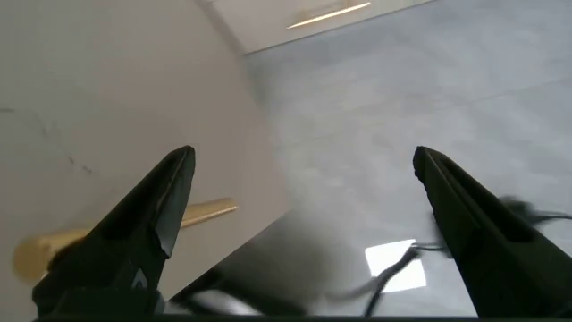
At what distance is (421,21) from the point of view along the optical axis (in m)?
0.747

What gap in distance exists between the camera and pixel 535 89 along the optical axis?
71.2cm

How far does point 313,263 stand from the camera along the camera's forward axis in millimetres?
758

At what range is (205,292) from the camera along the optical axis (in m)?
0.556

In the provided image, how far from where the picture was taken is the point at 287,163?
77.1cm

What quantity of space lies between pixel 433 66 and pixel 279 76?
397 millimetres

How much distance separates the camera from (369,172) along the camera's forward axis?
2.451ft

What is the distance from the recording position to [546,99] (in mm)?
707

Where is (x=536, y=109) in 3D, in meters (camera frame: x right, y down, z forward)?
(0.616, -0.122, 0.709)

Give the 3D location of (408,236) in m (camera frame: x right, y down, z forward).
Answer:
(0.311, 0.191, 0.729)

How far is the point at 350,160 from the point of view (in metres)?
0.754

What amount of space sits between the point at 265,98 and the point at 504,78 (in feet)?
1.978

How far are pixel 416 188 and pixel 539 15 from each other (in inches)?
20.63

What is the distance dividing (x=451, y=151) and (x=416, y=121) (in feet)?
0.384

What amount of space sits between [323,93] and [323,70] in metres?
0.062

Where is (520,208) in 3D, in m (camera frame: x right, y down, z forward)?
(0.575, 0.119, 0.707)

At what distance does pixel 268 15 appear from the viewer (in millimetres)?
561

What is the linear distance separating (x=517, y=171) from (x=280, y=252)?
24.50 inches
